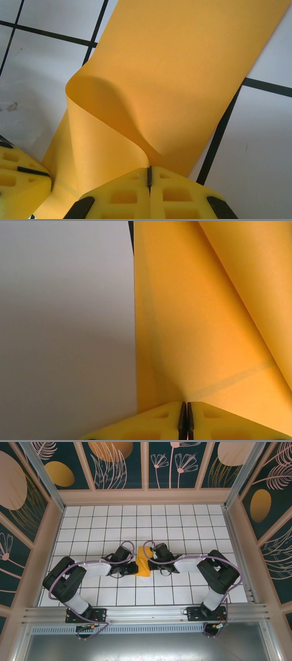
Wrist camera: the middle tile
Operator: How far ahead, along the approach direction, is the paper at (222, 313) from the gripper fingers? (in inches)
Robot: 0.8 in
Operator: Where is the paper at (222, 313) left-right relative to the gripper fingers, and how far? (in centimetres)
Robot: 1.4 cm right
